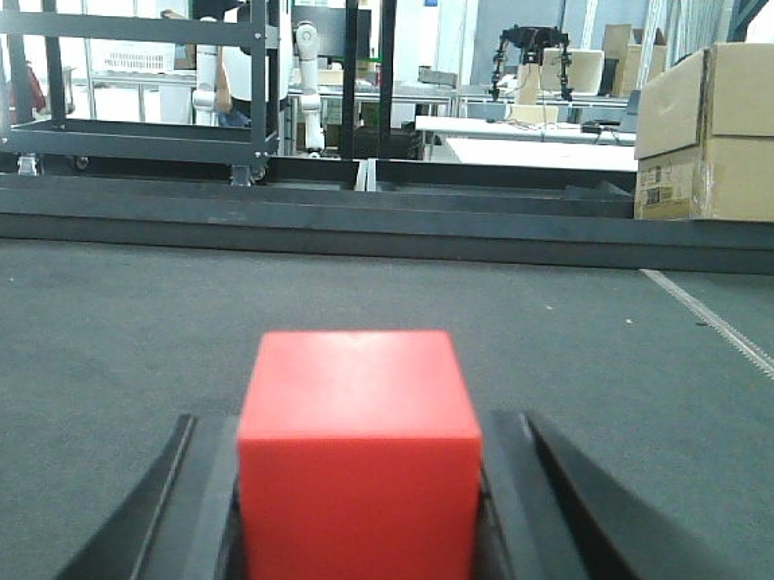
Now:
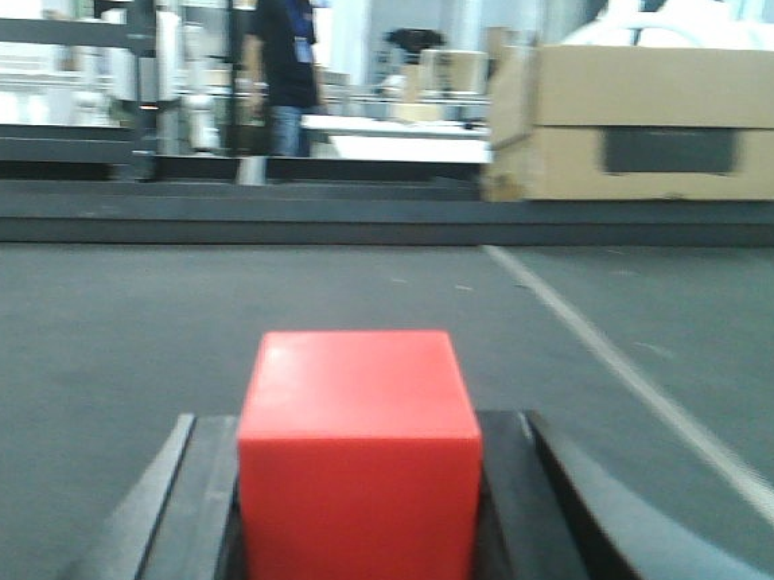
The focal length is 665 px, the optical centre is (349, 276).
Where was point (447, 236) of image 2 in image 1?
[598, 256]
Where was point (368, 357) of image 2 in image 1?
moved
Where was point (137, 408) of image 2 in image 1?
hidden
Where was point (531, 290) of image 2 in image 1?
[709, 326]
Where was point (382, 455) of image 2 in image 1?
moved
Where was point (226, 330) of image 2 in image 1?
hidden
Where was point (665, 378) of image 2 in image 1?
out of view
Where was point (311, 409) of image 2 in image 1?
moved
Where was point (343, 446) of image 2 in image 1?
moved
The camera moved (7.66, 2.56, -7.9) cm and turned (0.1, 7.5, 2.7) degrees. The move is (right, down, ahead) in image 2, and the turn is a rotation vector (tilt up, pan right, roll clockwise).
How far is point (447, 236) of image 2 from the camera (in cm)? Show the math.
Same point in image 1: (598, 256)
Lens distortion: small
Corrected for the turn = (598, 256) rotated by (-0.1, -7.5, -2.7) degrees = (502, 249)
Shift in x = 502 - 447 = 55 px
Pixels from centre = 502 - 349 = 153 px
Depth = (focal length * move right - pixels from centre * move ahead) / shift = (665 * 7.66 - 153 * (-7.9)) / 55 = (5093.9 - (-1208.7)) / 55 = 6302.6 / 55 = 114.6 cm
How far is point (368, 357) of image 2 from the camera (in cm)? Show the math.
Same point in image 1: it moved, so can't triangulate
Depth by eye: about 11.0 cm
